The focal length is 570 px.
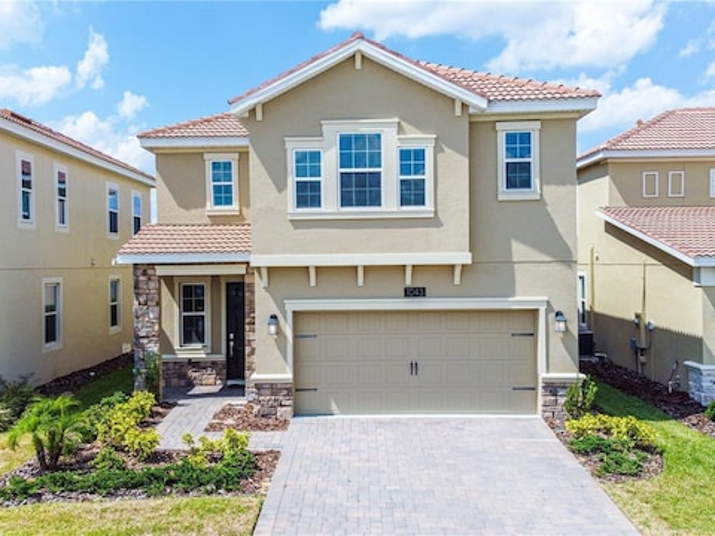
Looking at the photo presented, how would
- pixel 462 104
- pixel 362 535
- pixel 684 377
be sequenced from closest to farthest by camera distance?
pixel 362 535
pixel 462 104
pixel 684 377

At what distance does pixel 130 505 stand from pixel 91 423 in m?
3.51

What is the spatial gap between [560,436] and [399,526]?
4754 mm

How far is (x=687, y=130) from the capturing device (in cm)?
1730

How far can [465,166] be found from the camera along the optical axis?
37.7 feet

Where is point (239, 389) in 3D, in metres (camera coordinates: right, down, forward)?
(-3.03, 3.10, 14.43)

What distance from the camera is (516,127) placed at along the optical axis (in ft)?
38.6

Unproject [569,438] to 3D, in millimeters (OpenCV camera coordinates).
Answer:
(3946, 3176, 10714)

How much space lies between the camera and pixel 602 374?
15885mm

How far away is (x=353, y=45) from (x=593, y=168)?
33.0ft

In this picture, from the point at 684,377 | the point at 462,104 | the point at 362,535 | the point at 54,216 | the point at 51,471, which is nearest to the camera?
the point at 362,535

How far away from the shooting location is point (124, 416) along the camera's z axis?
419 inches

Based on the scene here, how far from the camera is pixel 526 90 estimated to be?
11.8 m

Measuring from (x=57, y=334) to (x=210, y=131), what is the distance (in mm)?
7328

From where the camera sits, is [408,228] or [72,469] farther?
[408,228]

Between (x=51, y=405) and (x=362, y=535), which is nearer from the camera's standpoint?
(x=362, y=535)

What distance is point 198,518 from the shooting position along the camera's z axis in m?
7.48

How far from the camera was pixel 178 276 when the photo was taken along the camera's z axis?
46.3ft

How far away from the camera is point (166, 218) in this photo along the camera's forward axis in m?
14.7

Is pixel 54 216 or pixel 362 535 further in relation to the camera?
pixel 54 216

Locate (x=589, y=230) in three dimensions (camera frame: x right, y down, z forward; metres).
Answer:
(7.47, -1.23, 18.60)

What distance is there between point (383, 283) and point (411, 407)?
2.72 metres

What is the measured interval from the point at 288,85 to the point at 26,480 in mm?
8271
